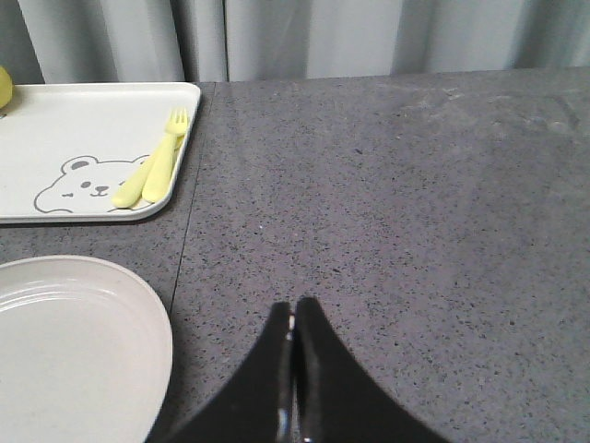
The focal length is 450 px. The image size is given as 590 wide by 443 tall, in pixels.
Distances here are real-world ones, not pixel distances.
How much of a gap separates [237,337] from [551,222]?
11.16 inches

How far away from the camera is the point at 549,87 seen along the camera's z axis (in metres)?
0.595

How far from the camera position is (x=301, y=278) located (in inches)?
13.79

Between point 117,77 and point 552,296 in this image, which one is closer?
point 552,296

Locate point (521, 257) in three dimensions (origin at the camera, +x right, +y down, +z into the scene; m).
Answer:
(0.181, 0.037, 0.362)

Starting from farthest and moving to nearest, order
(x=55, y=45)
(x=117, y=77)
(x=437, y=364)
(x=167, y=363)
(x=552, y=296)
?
(x=117, y=77)
(x=55, y=45)
(x=552, y=296)
(x=437, y=364)
(x=167, y=363)

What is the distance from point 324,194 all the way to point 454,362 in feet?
0.629

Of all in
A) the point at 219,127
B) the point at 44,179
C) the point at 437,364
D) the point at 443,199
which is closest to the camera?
the point at 437,364

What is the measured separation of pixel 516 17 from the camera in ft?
1.979

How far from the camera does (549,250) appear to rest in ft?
1.207

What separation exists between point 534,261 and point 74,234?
380 millimetres

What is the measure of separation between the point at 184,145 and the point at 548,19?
526 millimetres

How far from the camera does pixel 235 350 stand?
30.4cm

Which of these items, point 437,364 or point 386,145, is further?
point 386,145

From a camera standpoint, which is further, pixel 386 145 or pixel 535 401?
pixel 386 145

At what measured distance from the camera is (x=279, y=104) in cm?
57.2

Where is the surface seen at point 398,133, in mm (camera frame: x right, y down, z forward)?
(120, -87, 514)

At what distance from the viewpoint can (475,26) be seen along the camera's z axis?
24.23 inches

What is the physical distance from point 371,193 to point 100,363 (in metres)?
0.266

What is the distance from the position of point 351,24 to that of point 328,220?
324mm

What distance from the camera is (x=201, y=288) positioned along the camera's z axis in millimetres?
345

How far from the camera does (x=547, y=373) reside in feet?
0.940

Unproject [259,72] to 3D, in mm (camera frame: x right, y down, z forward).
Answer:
(-45, -191, 630)
